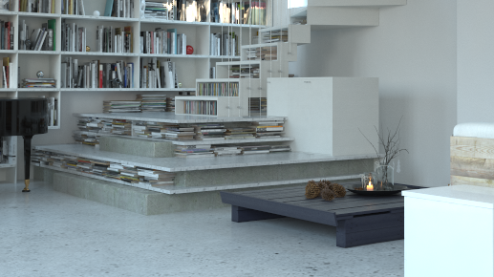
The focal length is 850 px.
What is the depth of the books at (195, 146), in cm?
707.6
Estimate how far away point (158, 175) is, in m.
6.43
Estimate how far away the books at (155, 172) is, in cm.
644.8
